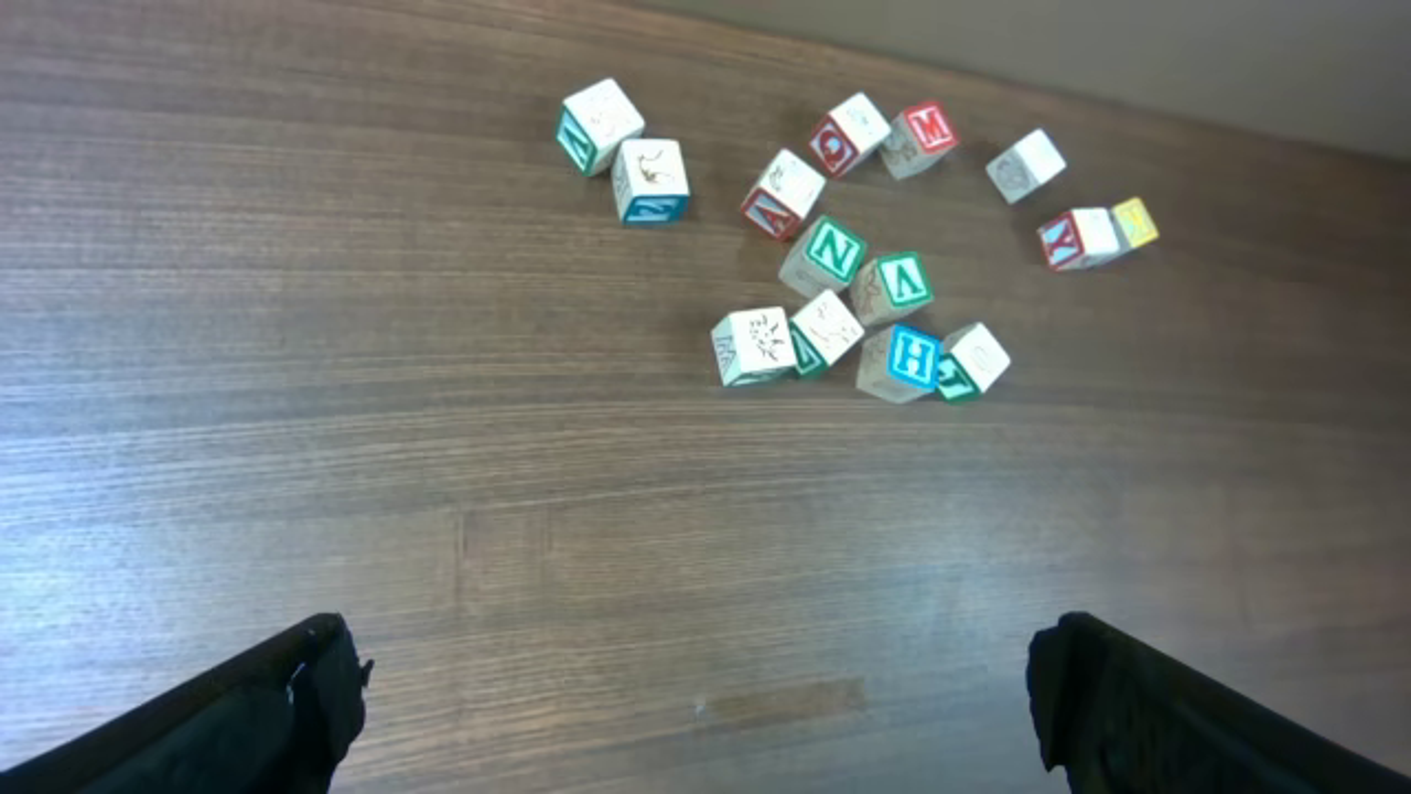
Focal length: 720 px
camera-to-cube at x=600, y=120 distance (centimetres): 34.5
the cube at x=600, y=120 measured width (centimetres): 3.9
